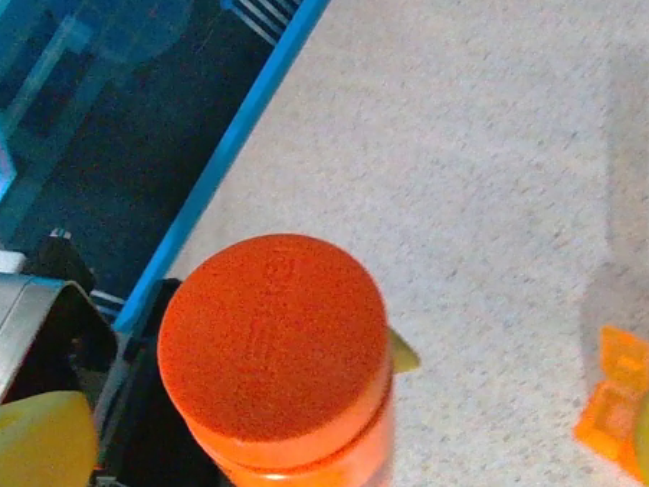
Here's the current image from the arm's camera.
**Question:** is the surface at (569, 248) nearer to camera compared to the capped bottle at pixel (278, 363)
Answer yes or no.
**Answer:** no

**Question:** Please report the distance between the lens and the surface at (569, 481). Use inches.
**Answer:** 13 inches

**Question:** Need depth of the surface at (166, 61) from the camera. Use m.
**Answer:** 0.74 meters

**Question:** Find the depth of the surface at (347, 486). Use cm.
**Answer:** 15 centimeters

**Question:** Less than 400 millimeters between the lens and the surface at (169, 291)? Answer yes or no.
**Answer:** yes

